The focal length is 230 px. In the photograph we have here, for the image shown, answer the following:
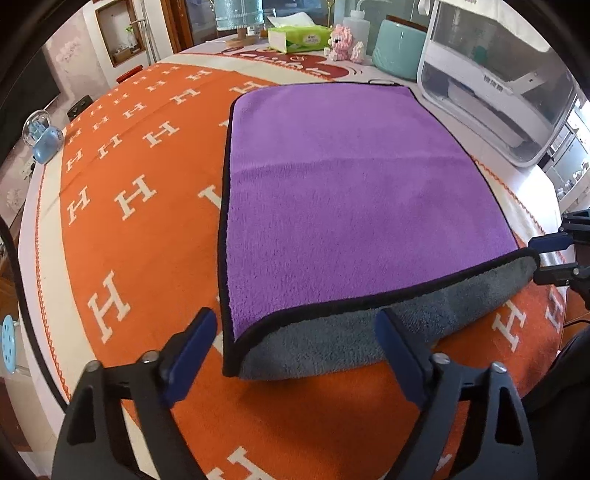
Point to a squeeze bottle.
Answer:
[356,22]

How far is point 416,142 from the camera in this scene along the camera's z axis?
0.21 meters

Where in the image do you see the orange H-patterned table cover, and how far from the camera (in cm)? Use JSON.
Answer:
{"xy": [140, 258], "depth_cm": 15.9}

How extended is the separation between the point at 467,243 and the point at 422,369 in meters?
0.15

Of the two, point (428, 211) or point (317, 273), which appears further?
point (428, 211)

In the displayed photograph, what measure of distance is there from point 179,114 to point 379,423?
0.41 m

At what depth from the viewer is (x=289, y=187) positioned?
0.18 m

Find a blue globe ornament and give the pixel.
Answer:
[42,138]

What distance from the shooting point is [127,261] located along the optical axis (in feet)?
0.52

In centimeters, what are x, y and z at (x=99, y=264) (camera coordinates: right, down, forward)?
(-18.6, 1.3, 15.7)

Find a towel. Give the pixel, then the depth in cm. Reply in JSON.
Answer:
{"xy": [361, 192], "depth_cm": 17.6}

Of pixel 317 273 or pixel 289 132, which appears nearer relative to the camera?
pixel 317 273

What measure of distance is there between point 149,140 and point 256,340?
0.29m

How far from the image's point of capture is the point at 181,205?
0.593 feet

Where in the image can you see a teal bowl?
[398,51]

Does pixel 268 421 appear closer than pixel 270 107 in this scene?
Yes

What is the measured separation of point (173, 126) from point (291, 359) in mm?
305

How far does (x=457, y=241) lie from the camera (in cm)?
15.7

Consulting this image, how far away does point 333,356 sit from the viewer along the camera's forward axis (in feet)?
0.39

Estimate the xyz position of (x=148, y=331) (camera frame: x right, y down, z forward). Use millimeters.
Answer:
(-107, 59, 134)

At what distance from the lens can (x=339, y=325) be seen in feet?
0.39

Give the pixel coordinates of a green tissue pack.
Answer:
(298, 37)

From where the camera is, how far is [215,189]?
0.19m
